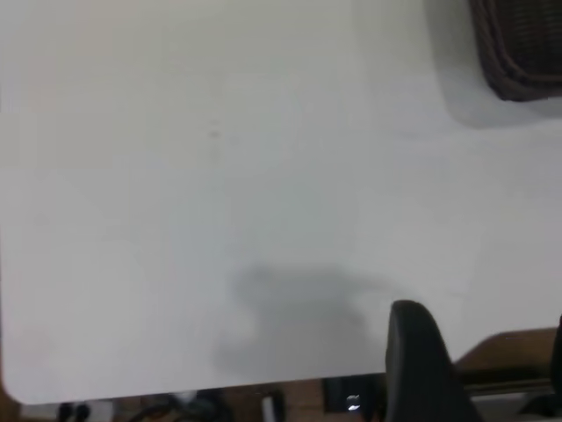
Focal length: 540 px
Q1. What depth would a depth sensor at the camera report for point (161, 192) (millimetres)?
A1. It's roughly 503 millimeters from the lens.

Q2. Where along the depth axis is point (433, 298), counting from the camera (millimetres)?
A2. Estimated at 474 millimeters.

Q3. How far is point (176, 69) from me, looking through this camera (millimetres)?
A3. Around 511 millimeters.

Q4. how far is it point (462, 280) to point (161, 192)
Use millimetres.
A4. I'd say 284 millimeters.

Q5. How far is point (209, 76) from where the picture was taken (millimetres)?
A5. 508 millimeters from the camera.

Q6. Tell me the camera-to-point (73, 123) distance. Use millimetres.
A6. It's 516 millimeters away.

